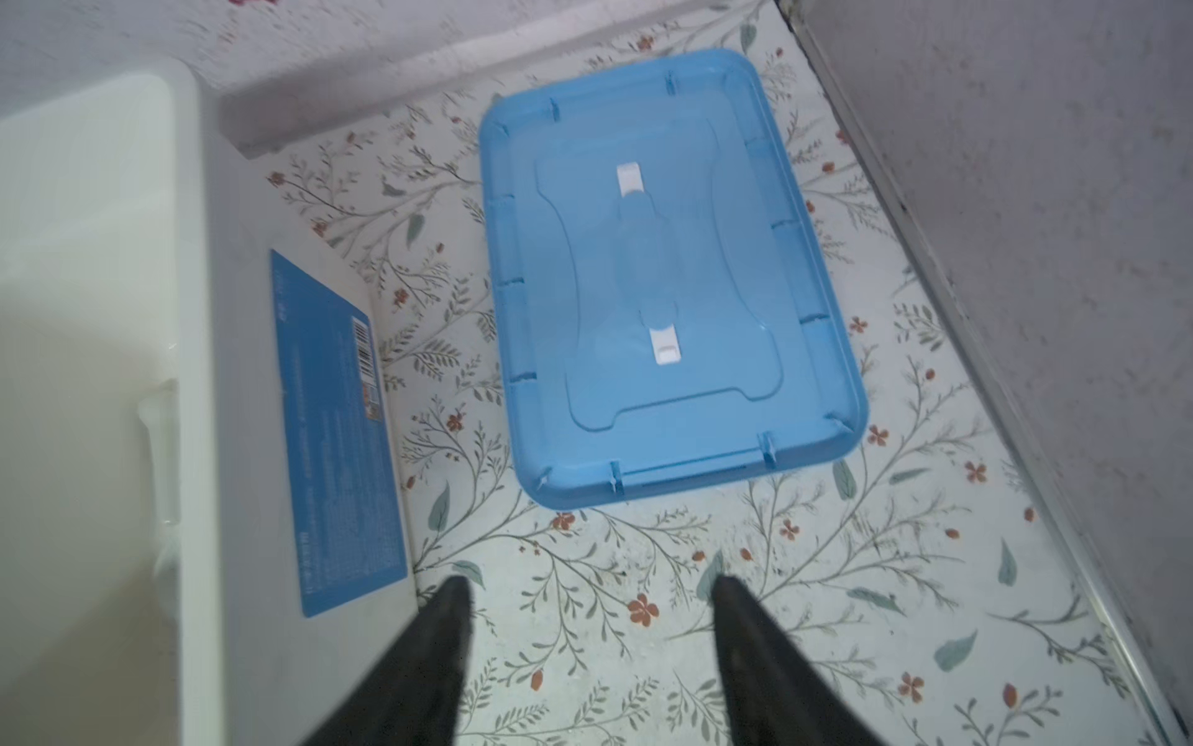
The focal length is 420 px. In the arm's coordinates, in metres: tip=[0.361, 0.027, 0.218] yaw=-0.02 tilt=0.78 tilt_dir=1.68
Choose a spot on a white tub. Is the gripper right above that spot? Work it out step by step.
White tub: at (97, 323)
Where the gripper would land: (624, 536)
Gap right in the picture ~ -0.391 m
Gap up in the picture ~ 0.142 m
Picture right, in the arm's axes = (cos(yaw), sin(yaw)) = (cos(-0.02), sin(-0.02)) = (1.000, -0.020)
Picture up, in the arm's axes = (-sin(yaw), cos(yaw)) = (0.020, 1.000)
Move = gap right * picture right + gap up * picture up = -0.391 * (1.000, -0.020) + 0.142 * (0.020, 1.000) = (-0.388, 0.150) m
New position = tip + move = (0.361, 0.027) + (-0.388, 0.150) = (-0.027, 0.177) m
Distance to move = sqrt((-0.388)**2 + 0.150**2) = 0.416 m
Lined up (within 0.02 m)? 0.416 >= 0.02, so no
